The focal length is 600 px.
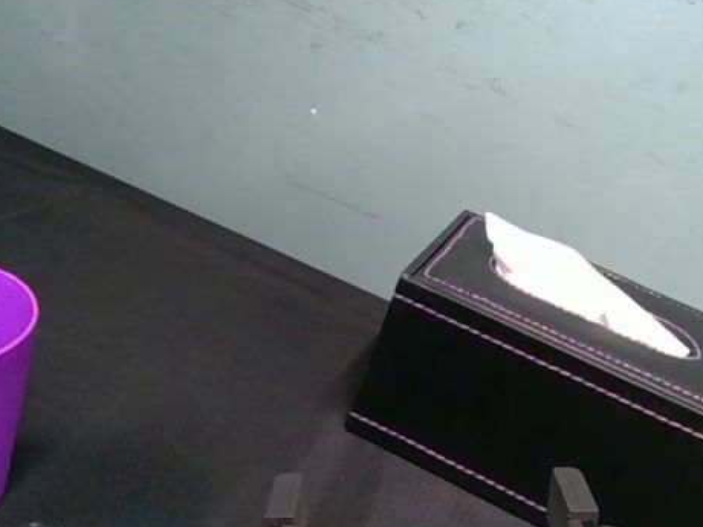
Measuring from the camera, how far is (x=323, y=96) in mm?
695

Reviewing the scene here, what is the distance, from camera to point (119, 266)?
391mm

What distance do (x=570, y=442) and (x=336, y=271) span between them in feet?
1.695

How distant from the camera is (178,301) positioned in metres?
0.374

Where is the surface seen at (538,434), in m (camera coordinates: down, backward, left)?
(0.078, -0.266, -0.086)

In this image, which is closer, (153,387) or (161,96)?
(153,387)

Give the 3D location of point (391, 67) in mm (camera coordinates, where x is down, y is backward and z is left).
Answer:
(-207, -653, -44)

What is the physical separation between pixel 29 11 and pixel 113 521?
79.4 cm

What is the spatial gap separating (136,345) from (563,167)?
460mm

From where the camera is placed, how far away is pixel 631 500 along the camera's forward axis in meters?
0.257

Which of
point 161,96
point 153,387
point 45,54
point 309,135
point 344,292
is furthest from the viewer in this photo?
point 45,54

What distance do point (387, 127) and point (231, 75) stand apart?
202mm

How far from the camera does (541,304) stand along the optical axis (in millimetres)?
283

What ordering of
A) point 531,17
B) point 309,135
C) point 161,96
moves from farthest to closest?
point 161,96 > point 309,135 > point 531,17

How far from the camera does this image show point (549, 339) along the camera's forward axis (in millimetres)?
253

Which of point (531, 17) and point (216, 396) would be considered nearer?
point (216, 396)

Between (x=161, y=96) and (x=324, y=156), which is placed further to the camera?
(x=161, y=96)

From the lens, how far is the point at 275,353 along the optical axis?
355 millimetres

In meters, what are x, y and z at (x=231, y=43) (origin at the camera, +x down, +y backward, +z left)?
(-0.252, -0.720, 0.137)

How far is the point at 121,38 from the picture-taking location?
2.552ft

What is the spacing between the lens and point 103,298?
14.04 inches

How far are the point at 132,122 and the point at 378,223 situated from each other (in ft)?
1.172

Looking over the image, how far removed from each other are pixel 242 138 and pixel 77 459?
1.812ft
